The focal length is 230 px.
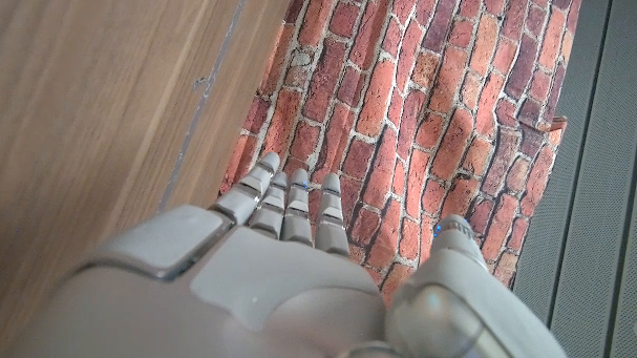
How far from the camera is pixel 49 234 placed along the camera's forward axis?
0.458ft

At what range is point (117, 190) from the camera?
7.37 inches

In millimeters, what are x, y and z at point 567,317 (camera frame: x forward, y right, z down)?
(1012, 1115, 575)

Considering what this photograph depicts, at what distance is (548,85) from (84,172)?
103.2 centimetres

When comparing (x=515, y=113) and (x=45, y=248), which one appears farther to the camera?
(x=515, y=113)

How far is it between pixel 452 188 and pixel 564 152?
110.9 centimetres

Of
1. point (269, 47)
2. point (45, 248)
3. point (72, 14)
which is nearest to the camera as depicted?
point (72, 14)

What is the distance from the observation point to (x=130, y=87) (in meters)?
0.166

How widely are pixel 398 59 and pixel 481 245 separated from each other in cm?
53.6

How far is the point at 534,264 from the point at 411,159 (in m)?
1.116

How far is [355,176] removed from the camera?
23.00 inches

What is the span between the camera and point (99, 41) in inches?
5.23

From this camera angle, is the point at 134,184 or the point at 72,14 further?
the point at 134,184

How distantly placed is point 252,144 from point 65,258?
17.80 inches

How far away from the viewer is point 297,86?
0.588 meters

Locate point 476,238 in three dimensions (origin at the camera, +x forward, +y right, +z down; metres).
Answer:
(0.660, 0.456, 0.160)

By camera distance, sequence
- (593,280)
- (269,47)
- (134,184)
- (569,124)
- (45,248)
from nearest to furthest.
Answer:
(45,248) < (134,184) < (269,47) < (593,280) < (569,124)

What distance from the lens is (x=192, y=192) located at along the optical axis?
1.202ft

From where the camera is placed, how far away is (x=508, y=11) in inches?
28.31

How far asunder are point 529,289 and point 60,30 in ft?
5.628

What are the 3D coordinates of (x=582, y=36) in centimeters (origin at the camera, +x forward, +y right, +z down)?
(129.5, 144.2, -71.6)

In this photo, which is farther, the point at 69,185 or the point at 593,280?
the point at 593,280

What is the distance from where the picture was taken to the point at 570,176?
120.0cm
